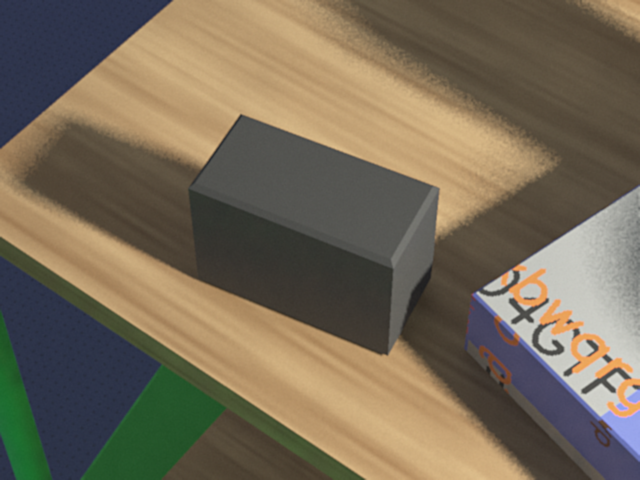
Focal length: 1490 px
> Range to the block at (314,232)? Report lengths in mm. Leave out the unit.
379
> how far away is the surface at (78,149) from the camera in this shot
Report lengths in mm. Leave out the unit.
453
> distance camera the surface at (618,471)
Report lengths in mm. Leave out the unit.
369
